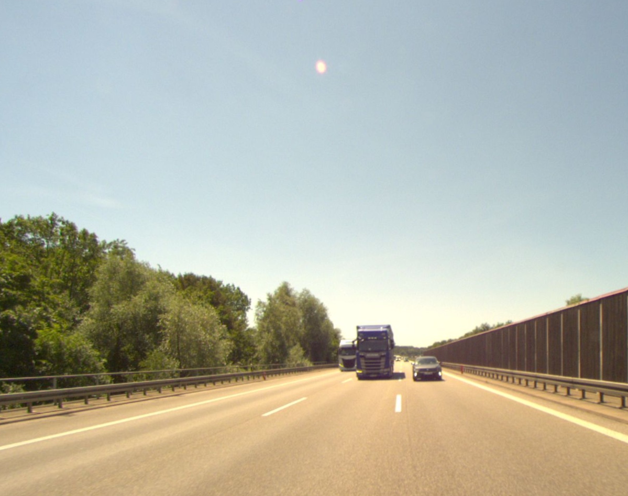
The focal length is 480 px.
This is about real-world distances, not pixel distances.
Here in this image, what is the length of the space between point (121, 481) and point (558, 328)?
17670 mm

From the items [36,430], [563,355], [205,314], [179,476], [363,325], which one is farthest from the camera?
[205,314]

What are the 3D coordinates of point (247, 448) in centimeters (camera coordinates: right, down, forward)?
(-126, 381, 896)

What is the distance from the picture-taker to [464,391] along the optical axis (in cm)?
1915

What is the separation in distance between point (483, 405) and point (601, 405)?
363 centimetres

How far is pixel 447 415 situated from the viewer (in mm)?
11972

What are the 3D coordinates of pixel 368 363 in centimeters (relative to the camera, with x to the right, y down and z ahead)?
(388, 801, 3283)

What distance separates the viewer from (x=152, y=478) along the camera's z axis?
6959 mm

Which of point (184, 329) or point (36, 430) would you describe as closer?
point (36, 430)

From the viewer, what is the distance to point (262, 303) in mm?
63489

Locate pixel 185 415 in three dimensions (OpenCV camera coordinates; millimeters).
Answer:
(-3862, 5173, 14983)

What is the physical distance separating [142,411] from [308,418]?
23.3ft

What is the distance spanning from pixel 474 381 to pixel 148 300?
89.4 feet

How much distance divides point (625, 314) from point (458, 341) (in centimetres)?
4415

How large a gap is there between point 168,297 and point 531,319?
29783mm

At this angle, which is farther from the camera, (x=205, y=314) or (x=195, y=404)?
(x=205, y=314)

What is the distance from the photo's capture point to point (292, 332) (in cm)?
6253

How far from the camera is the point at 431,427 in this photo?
1016cm

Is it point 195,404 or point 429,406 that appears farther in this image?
point 195,404

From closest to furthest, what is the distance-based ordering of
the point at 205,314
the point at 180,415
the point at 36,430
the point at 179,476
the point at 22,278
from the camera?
the point at 179,476
the point at 36,430
the point at 180,415
the point at 22,278
the point at 205,314

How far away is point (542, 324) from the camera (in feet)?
68.4

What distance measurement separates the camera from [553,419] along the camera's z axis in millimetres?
9930

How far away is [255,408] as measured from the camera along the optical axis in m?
16.7
